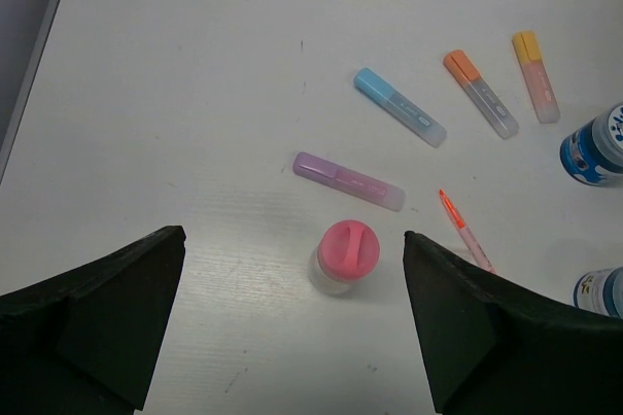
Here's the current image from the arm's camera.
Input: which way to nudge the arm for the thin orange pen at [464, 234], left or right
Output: right
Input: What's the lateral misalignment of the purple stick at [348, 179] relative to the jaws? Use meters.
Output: right by 0.05 meters
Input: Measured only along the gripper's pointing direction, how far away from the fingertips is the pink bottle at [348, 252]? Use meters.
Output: 0.06 meters
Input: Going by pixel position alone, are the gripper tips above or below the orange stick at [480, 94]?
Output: below
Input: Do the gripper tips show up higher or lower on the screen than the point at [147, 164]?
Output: lower
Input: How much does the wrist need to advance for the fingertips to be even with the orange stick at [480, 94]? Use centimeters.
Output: 29 centimeters
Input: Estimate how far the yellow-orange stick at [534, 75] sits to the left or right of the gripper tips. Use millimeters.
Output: right by 264 millimeters
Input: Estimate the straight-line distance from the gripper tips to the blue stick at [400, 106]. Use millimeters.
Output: 329 millimeters
